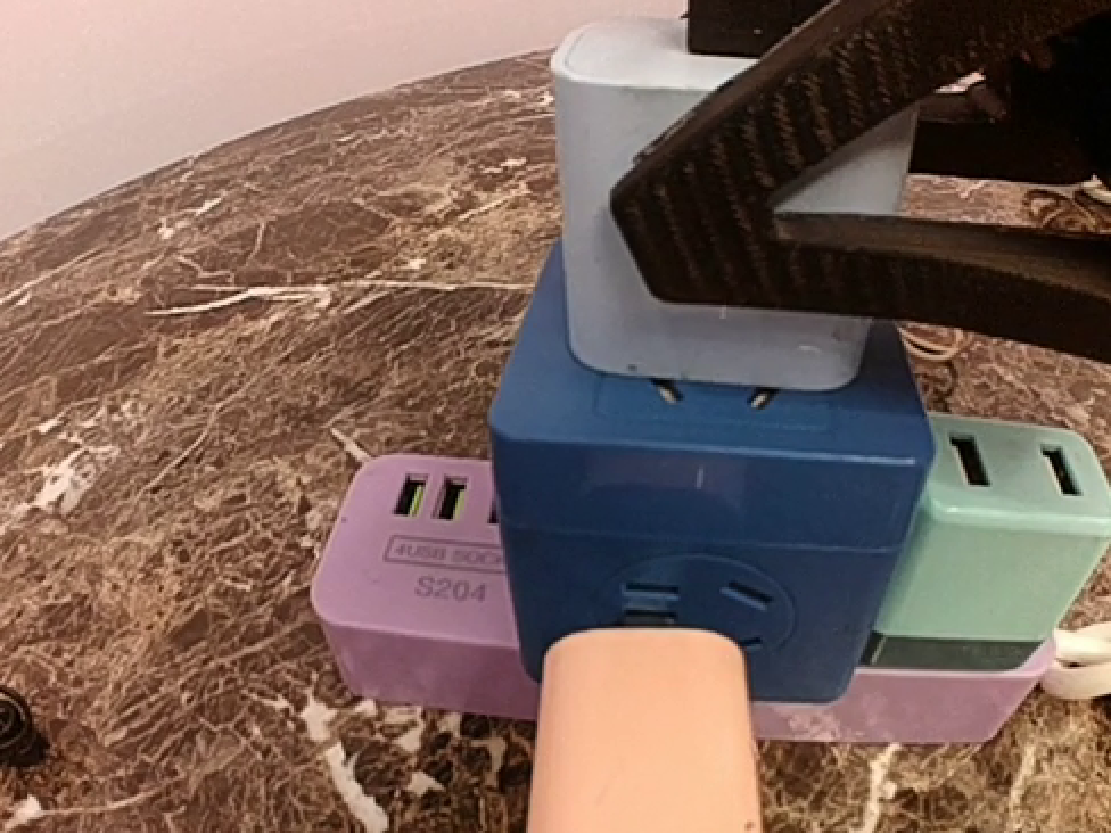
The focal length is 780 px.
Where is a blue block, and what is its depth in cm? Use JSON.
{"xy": [745, 513], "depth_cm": 10.3}
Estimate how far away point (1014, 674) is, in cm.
14.1
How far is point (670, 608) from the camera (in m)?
0.117
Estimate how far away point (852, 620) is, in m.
0.116
